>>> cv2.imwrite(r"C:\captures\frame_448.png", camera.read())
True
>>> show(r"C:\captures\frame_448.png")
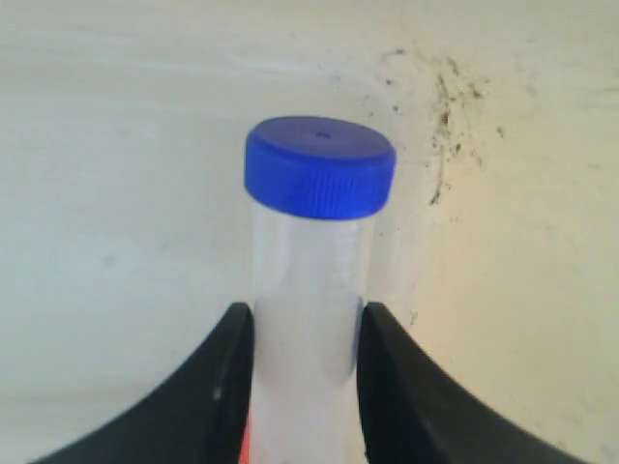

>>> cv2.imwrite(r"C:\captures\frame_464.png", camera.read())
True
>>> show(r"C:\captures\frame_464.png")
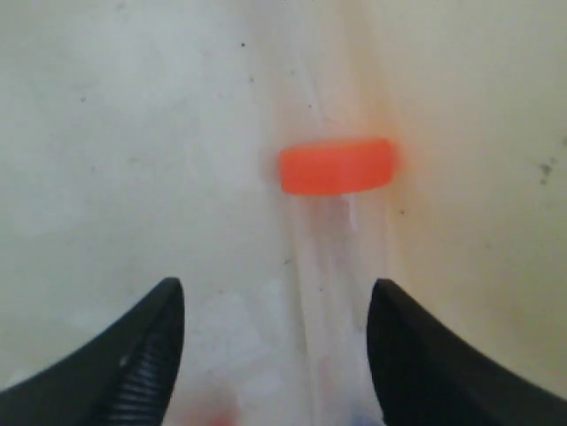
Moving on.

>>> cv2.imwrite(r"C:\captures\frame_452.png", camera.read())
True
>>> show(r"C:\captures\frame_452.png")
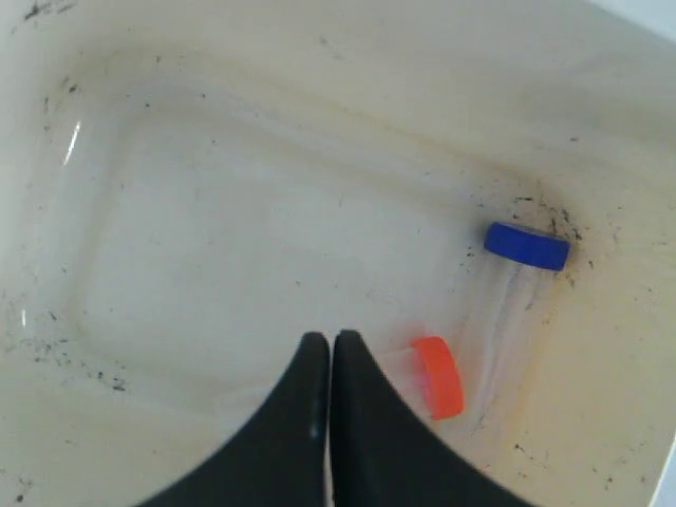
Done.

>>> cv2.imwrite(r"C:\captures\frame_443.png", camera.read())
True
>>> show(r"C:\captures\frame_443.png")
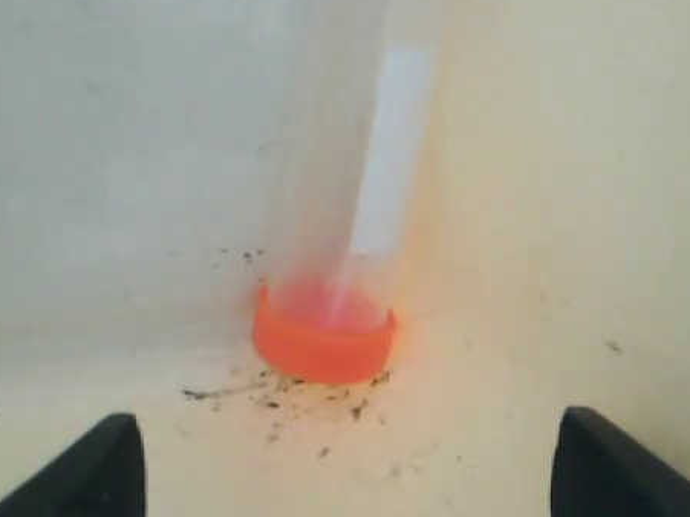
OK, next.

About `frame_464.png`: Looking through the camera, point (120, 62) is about 131 millimetres away.
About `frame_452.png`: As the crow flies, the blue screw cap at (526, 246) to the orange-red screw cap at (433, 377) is 74 millimetres.
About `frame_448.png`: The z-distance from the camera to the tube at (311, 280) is 99 millimetres.
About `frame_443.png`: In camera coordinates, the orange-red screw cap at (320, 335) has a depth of 196 millimetres.
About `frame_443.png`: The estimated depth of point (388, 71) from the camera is 174 millimetres.
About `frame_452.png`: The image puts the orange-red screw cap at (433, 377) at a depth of 243 millimetres.
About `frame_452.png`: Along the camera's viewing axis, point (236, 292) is 234 millimetres out.
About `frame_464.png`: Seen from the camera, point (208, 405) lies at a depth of 152 millimetres.
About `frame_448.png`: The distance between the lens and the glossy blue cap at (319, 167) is 88 millimetres.
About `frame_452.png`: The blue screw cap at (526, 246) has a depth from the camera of 237 millimetres.
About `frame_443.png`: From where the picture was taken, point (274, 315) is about 191 millimetres away.
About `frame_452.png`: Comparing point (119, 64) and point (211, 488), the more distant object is point (119, 64).
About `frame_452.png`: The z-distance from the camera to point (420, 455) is 71 millimetres.
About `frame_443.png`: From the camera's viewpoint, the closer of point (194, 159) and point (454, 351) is point (194, 159).
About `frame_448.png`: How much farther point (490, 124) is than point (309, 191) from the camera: 74 millimetres.
